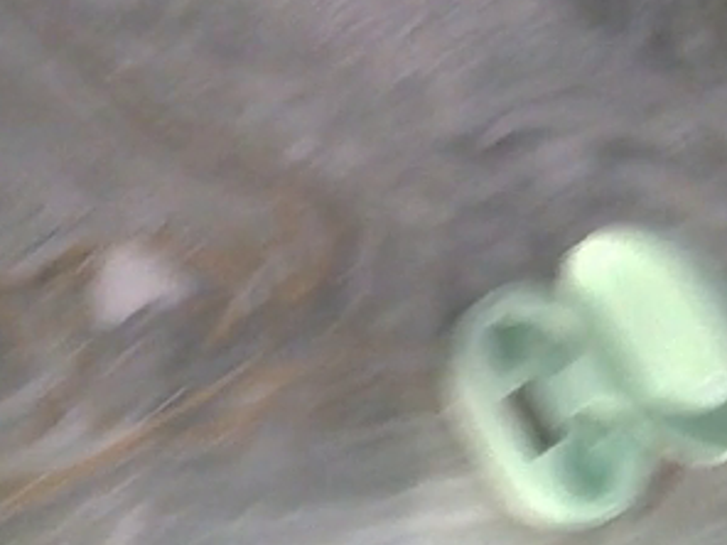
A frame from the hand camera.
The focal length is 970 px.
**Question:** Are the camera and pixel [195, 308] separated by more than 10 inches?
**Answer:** No.

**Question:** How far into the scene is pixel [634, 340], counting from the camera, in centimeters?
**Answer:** 24.3 centimeters.

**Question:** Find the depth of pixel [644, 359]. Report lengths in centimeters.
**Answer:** 24.5 centimeters.

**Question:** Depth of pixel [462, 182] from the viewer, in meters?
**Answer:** 0.265 meters.

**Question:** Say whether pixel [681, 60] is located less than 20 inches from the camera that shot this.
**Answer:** Yes.

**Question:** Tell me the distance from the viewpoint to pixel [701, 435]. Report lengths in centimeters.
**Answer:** 24.2 centimeters.

